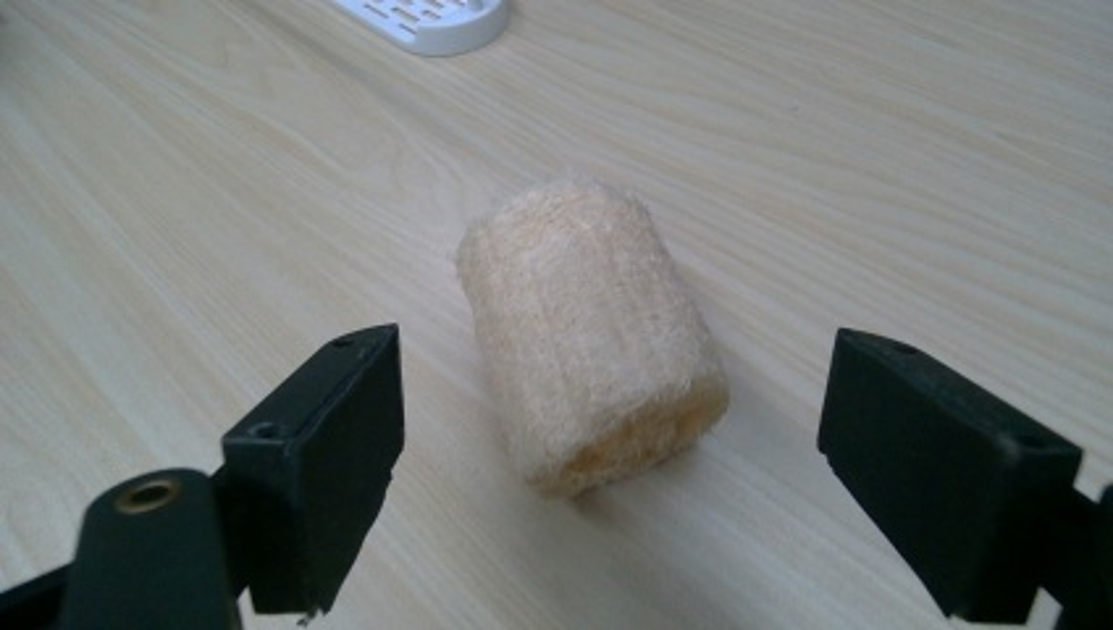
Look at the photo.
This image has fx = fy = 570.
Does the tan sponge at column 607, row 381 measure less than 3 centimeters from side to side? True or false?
False.

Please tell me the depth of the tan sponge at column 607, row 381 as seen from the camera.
Depth: 0.128 meters.

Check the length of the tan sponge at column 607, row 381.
I'd guess 0.083 meters.

